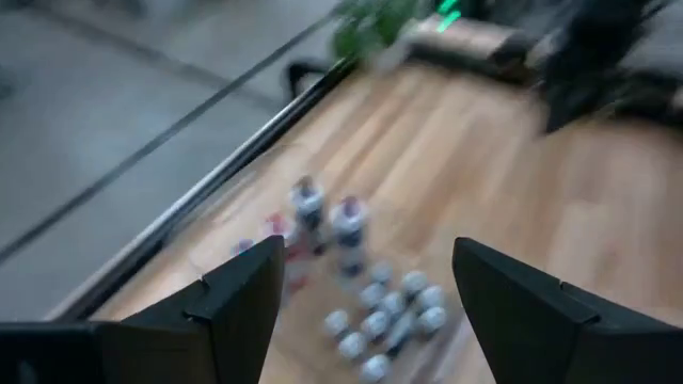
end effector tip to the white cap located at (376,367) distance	10.2 in
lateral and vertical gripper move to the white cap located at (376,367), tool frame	0.8 in right, then 8.2 in down
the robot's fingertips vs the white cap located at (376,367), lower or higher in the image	higher
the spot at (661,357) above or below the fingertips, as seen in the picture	below
